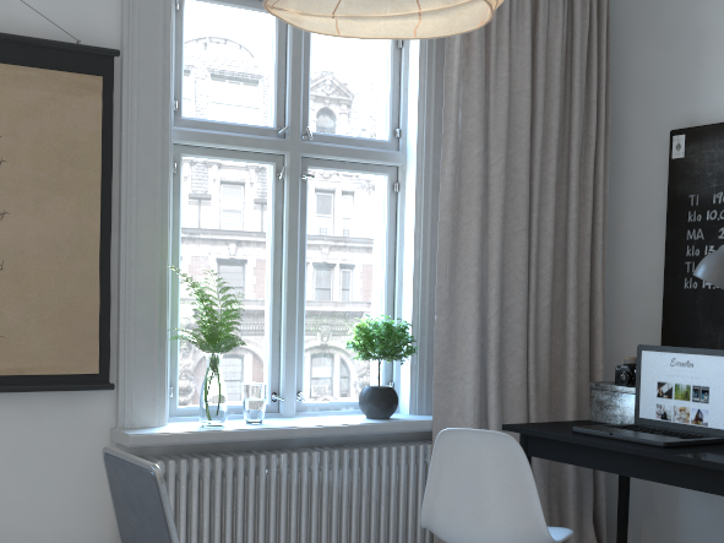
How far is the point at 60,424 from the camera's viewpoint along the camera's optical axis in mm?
3597

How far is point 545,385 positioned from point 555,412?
0.51 feet

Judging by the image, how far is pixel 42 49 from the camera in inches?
139

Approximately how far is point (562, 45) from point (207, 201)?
1.61 metres

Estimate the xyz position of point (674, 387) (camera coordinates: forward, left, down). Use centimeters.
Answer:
(385, -111, 41)

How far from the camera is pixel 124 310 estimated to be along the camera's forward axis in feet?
12.1

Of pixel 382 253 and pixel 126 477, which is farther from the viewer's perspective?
pixel 382 253

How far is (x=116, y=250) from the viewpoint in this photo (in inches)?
146

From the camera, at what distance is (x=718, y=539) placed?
4.12 metres

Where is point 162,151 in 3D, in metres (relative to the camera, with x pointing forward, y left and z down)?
(3.78, 0.69, -0.41)

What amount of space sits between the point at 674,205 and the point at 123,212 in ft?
6.99

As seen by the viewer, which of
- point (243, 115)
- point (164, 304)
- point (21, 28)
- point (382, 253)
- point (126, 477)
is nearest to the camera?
point (126, 477)

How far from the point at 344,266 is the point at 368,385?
0.49 m

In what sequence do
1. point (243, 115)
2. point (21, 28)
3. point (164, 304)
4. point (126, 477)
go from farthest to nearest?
point (243, 115), point (164, 304), point (21, 28), point (126, 477)

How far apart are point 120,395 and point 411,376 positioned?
1220mm

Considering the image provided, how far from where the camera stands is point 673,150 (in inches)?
171

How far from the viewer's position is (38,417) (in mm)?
3558

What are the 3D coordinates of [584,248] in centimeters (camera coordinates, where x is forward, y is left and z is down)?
(452, -92, -9)

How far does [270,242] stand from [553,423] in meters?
1.28

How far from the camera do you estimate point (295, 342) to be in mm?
4155

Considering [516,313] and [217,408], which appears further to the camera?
[516,313]

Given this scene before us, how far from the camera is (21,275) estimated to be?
3.50m

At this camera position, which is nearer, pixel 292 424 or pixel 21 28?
pixel 21 28
